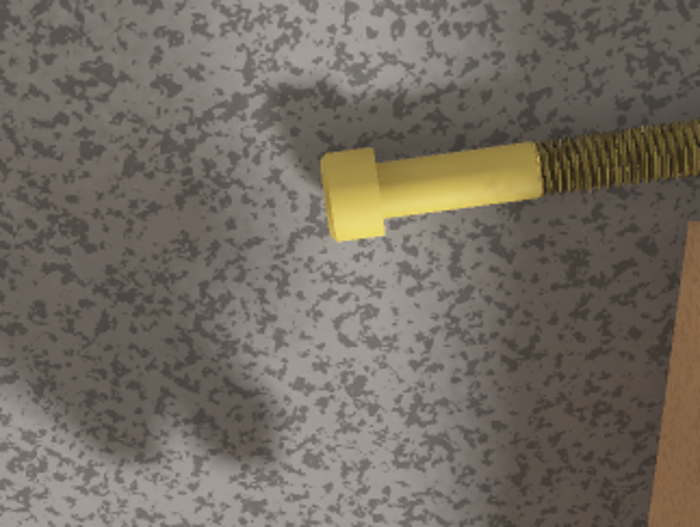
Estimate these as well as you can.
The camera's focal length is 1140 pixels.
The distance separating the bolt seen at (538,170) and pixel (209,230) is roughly 36 millimetres.
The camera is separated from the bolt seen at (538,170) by 116 millimetres.
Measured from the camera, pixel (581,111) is 120 millimetres away.
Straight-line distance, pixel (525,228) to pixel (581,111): 15 millimetres.
